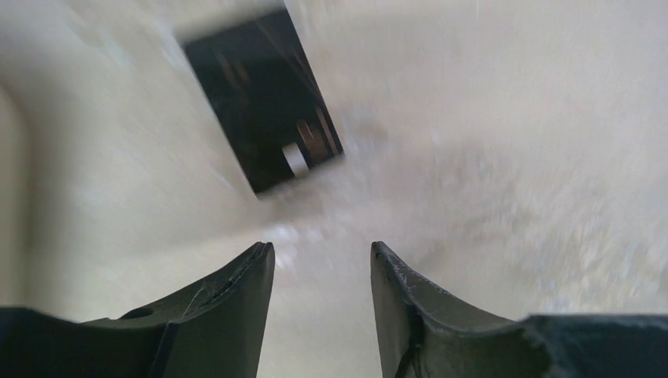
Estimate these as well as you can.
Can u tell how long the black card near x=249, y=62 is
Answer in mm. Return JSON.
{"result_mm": 77}

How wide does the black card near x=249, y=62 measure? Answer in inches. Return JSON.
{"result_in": 2.0}

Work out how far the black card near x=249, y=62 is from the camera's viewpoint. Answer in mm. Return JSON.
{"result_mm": 163}

